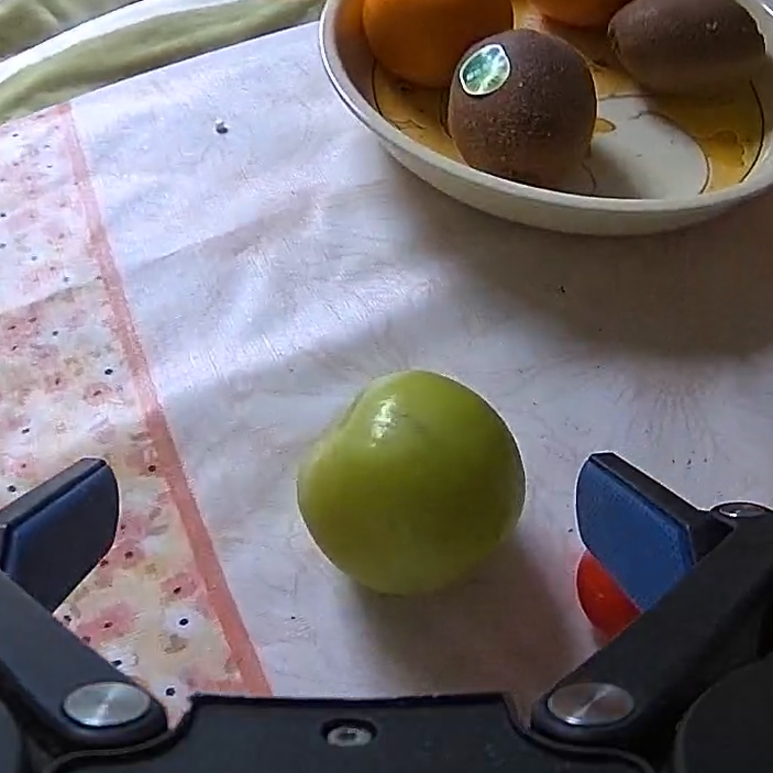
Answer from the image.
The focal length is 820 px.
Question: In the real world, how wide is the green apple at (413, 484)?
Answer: 0.048 m

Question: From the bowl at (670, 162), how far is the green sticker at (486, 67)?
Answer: 0.083 m

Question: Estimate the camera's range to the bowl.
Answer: 0.290 m

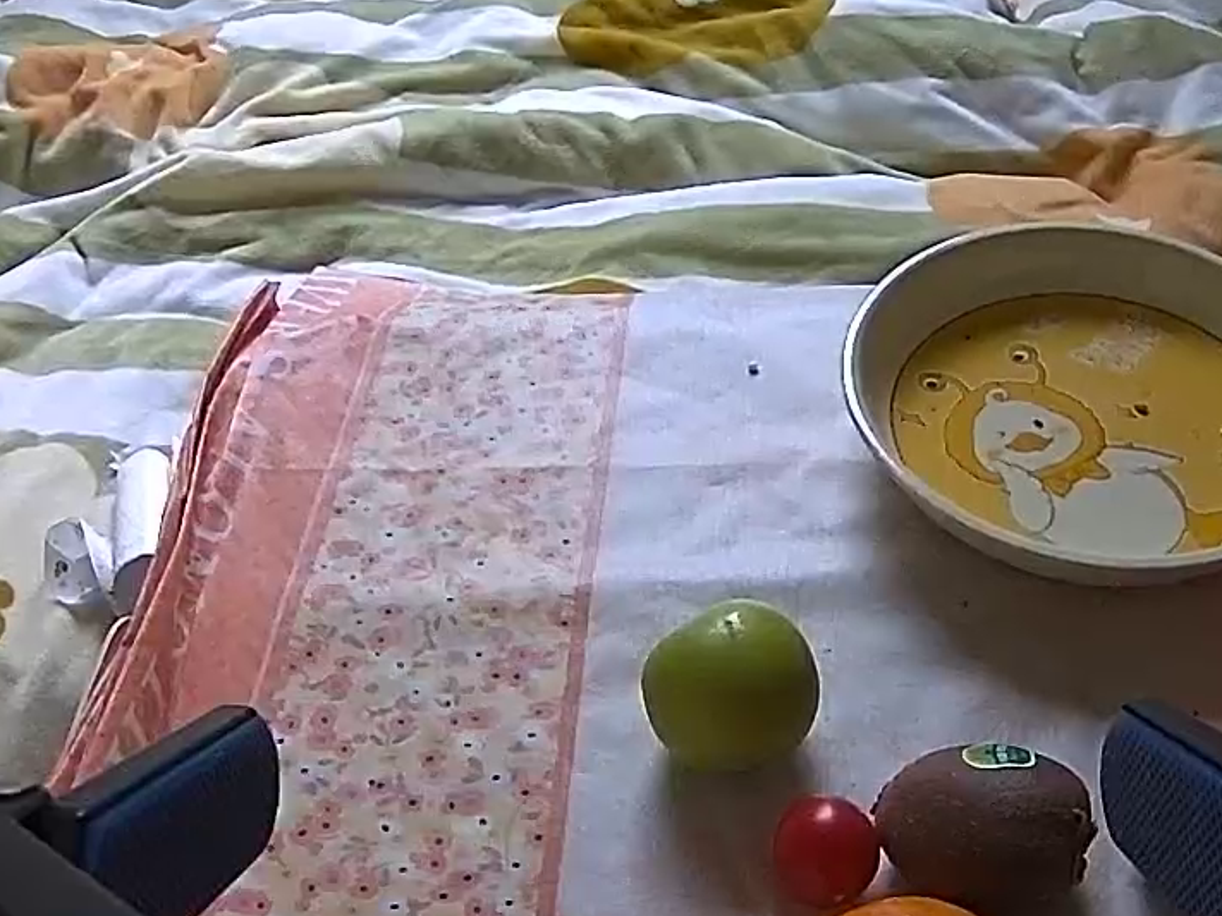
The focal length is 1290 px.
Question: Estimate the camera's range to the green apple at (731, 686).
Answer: 0.372 m

